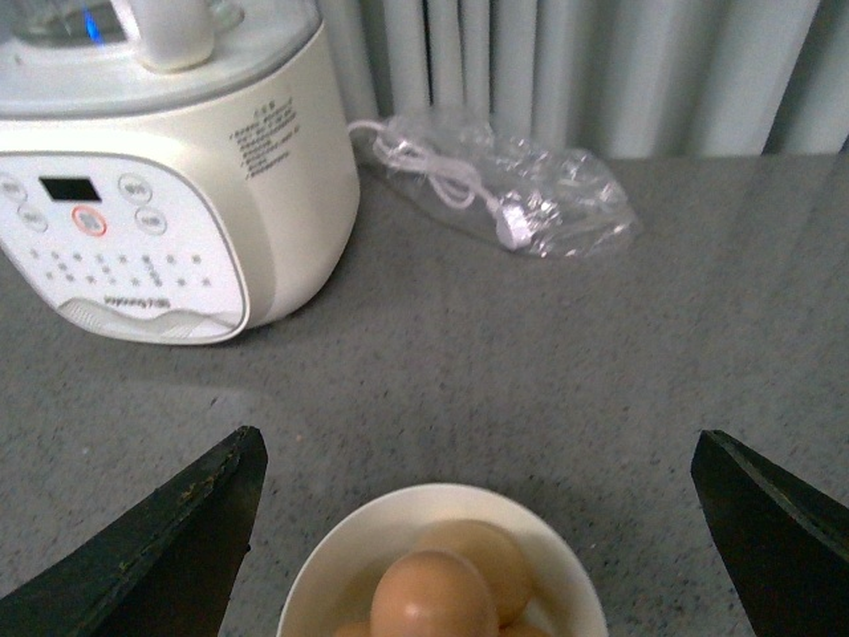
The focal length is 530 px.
For the TCP to reach the egg located at (431,593), what translation is needed in the TCP frame, in centimetres? Positive means right and down and forward.
[-0.6, 8.2, 2.2]
In the gripper's own coordinates, how far up or down is the white bowl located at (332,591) from its approach axis, in centimetres? Count down as positive.
13.1
Side of the white rice cooker with respect to the end effector: left or right?
left
Exercise: find the lateral displacement from the fingertips to the white bowl. Report lengths in centimetres. Positive means right.
-4.6
